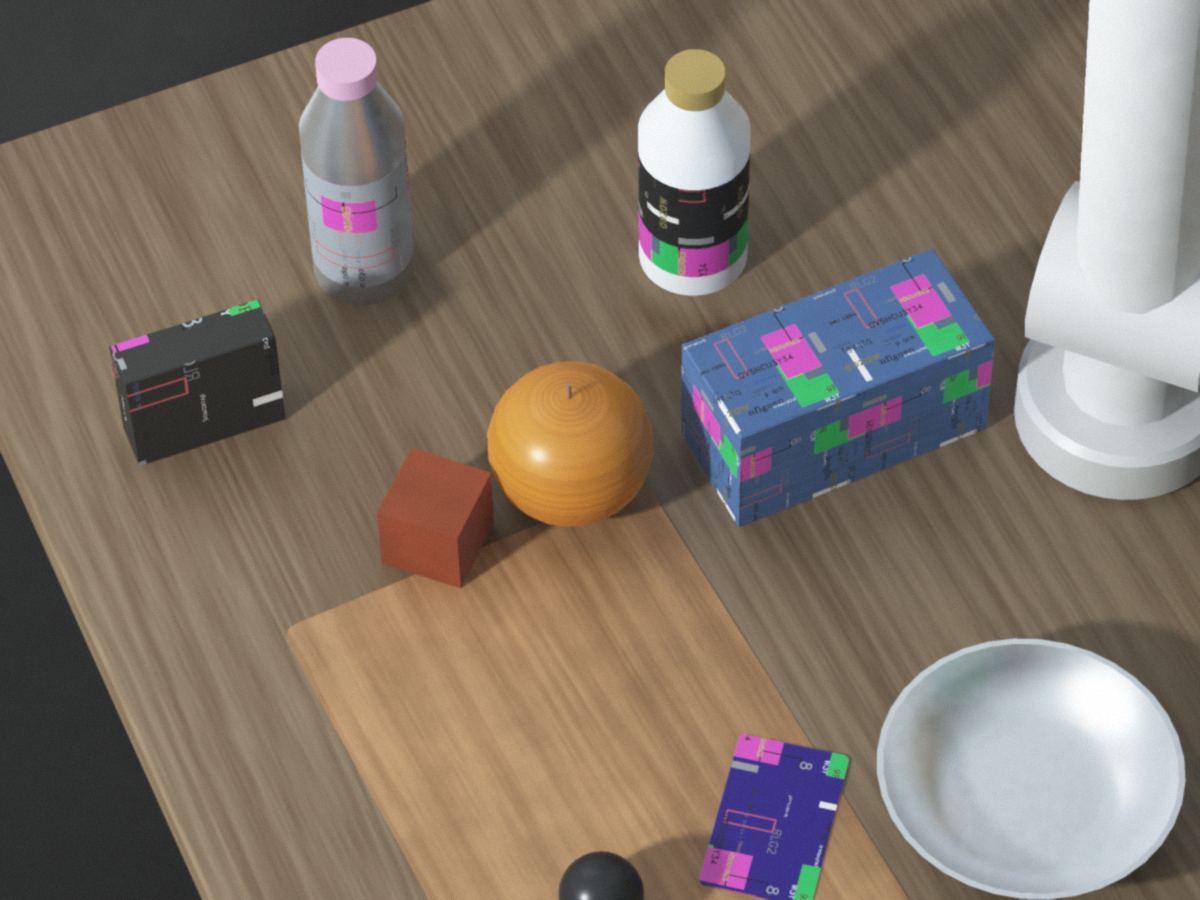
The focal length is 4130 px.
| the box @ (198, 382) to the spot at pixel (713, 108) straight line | 0.29 meters |
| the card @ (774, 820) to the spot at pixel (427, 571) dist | 0.22 meters |
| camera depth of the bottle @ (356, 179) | 2.07 meters |
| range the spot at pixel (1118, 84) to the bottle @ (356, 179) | 0.43 meters |
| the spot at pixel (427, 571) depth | 2.04 meters |
